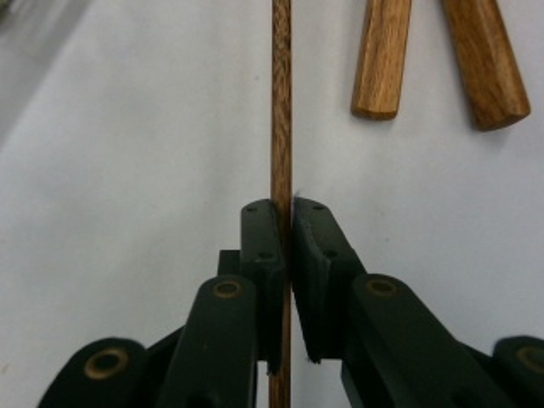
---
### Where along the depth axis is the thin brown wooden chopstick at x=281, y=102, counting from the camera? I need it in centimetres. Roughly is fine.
9 centimetres

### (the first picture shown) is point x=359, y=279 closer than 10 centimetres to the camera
yes

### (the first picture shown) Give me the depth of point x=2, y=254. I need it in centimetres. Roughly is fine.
13 centimetres

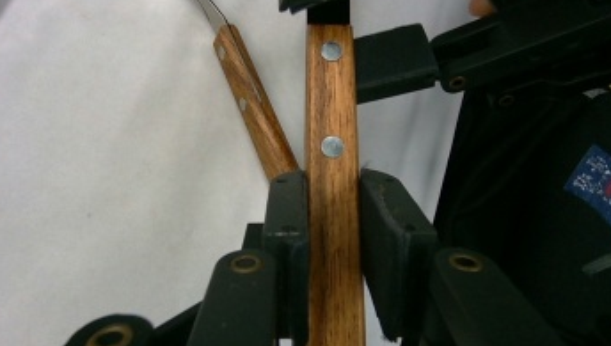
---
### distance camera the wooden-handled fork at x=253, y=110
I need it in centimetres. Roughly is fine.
17 centimetres

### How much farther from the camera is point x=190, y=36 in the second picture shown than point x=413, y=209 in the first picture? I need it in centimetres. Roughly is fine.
4 centimetres

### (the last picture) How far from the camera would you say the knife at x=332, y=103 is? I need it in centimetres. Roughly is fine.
9 centimetres

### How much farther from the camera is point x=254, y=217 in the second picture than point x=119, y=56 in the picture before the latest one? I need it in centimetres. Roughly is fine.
3 centimetres

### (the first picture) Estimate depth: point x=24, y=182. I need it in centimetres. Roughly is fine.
13 centimetres

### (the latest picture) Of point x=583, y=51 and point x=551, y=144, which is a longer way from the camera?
point x=551, y=144

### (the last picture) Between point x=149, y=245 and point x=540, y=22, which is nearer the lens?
point x=540, y=22

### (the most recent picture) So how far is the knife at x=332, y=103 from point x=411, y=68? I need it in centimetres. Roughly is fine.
4 centimetres

